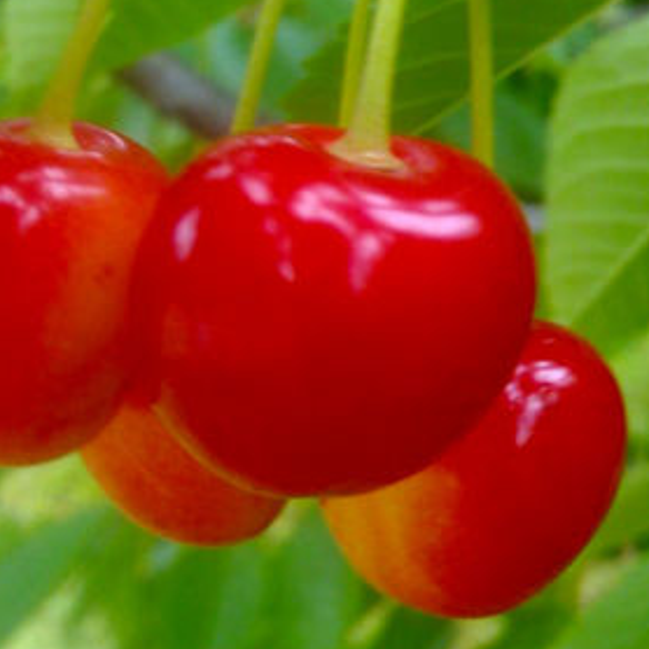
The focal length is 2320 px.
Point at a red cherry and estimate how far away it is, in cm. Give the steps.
Pixel: (330, 309)
Endpoints: (143, 351), (531, 257)
Span in pixels = sqrt((531 - 143)^2 + (351 - 257)^2) = 399 px
Real span ≈ 2.0 cm
Distance = focal length * real span / span in pixels = 2320 * 2.0 / 399 = 11.6 cm
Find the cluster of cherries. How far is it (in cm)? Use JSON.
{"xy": [138, 267], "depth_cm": 12.7}
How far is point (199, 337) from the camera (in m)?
0.12
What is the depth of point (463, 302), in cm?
11.8
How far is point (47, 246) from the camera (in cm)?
12.7
